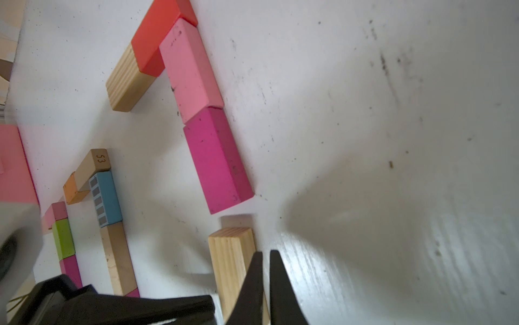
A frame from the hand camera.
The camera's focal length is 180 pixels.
Where's the short plain wood block near (x=230, y=259) relative to the claw, left or right?
A: left
B: right
A
